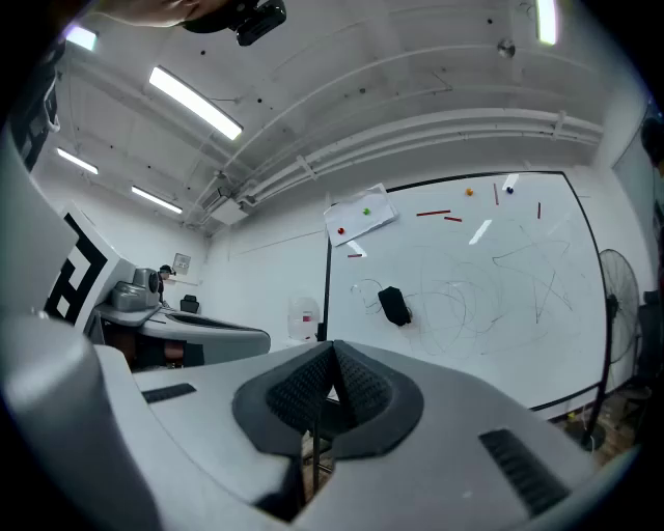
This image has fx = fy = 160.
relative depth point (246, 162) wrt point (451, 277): 1.58 metres.
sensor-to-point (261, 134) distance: 1.57 metres.
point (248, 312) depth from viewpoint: 2.22 metres.
